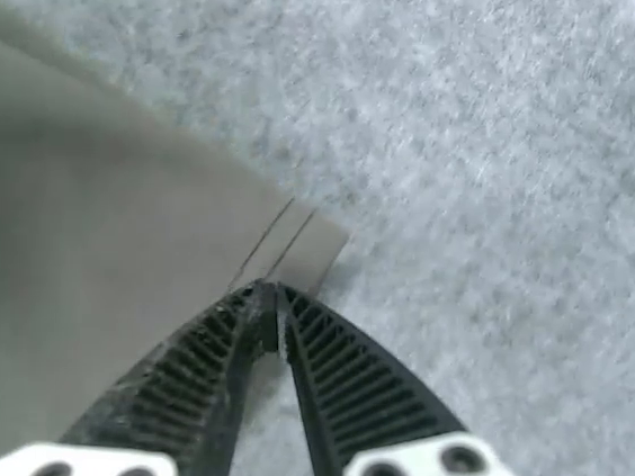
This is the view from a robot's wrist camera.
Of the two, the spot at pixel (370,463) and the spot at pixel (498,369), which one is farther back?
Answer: spot at pixel (498,369)
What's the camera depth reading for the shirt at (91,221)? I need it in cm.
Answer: 15.3
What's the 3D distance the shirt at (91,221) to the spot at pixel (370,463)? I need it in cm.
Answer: 11.4
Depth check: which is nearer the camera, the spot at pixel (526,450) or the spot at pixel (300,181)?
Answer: spot at pixel (300,181)
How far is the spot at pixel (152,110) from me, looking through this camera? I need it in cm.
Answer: 15.6
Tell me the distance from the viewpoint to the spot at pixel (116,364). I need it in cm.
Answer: 16.4
